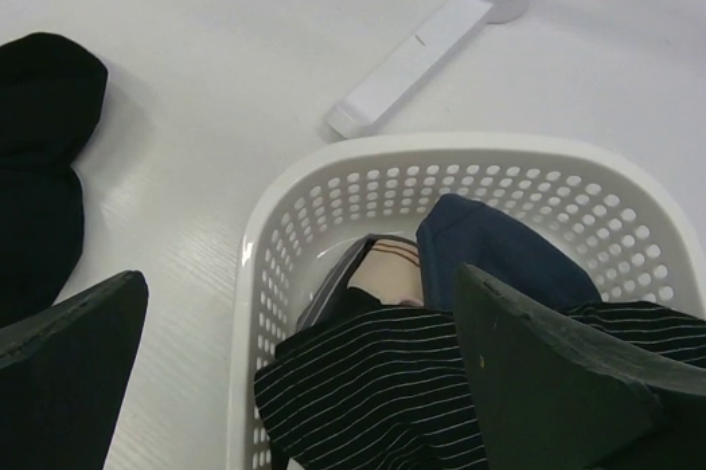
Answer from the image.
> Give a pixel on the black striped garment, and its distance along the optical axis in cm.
<394, 408>, 20.5 cm
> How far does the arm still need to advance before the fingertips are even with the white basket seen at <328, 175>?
12.6 cm
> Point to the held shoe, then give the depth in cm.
Not visible
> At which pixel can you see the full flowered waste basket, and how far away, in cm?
Not in view
